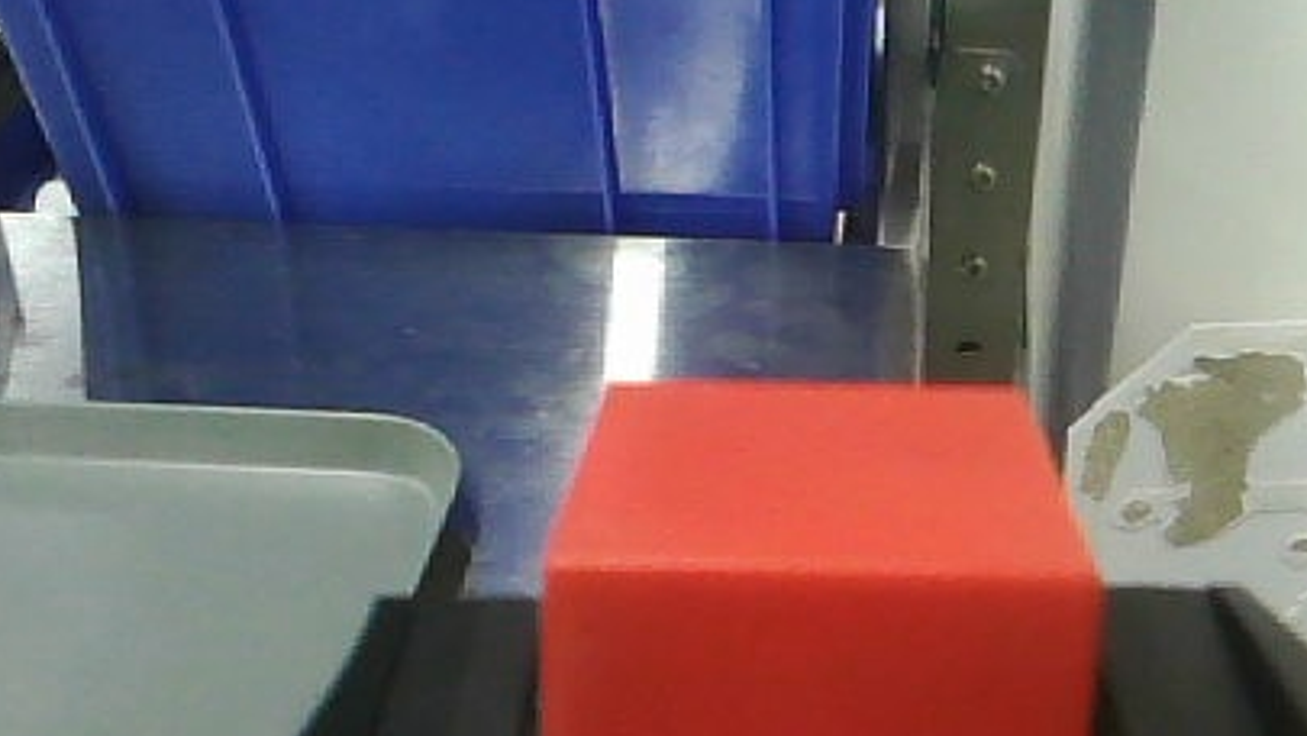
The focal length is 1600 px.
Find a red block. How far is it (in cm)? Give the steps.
Location: (824, 605)
Opposite edges: (544, 706), (1090, 719)
Span in pixels = sqrt((1090 - 544)^2 + (719 - 706)^2) = 546 px
Physical span ≈ 3.3 cm
Distance from the camera = focal length * physical span / span in pixels = 1600 * 3.3 / 546 = 9.7 cm
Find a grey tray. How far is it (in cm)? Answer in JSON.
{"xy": [66, 621], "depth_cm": 42.8}
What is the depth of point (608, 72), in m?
0.587
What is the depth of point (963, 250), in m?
0.750
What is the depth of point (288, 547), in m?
0.455
